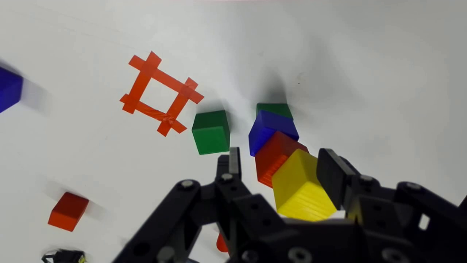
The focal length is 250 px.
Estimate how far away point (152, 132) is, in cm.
43.5
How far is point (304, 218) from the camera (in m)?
0.244
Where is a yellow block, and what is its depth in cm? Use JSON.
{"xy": [304, 203], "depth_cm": 23.3}
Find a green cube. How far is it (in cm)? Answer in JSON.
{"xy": [209, 130], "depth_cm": 37.0}
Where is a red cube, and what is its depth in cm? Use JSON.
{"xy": [67, 213], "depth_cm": 49.4}
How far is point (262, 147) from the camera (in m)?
0.320
